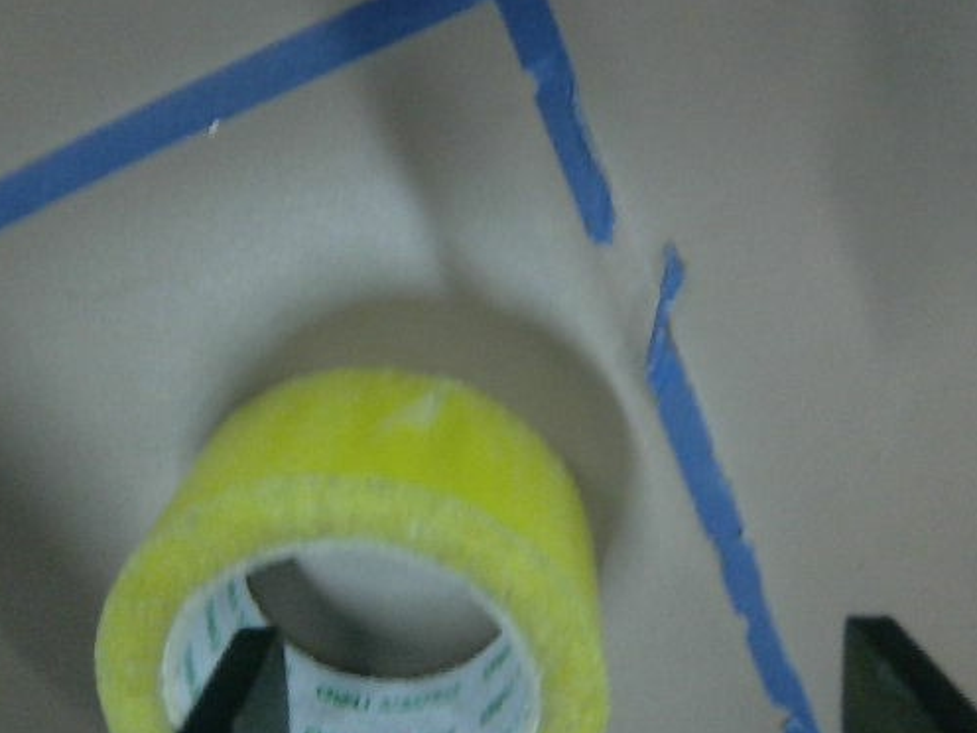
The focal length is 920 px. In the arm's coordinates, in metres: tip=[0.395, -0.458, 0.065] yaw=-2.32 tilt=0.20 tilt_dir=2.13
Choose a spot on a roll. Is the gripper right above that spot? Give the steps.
Roll: at (392, 464)
Spot straight below the gripper: (555, 554)
Offset right in the picture ≈ -0.033 m
Offset up in the picture ≈ 0.019 m
Picture right, in the arm's axes = (cos(yaw), sin(yaw)) = (cos(-2.32), sin(-2.32)) = (-0.681, -0.732)
Picture up, in the arm's axes = (-sin(yaw), cos(yaw)) = (0.732, -0.681)
Move = offset right · picture right + offset up · picture up = -0.033 · (-0.681, -0.732) + 0.019 · (0.732, -0.681) = (0.036, 0.011) m
Target = tip + move = (0.395, -0.458) + (0.036, 0.011) = (0.431, -0.447) m
Length of the move = √(0.036² + 0.011²) = 0.038 m
Lined up (within 0.02 m)? 0.038 ≥ 0.02, so no
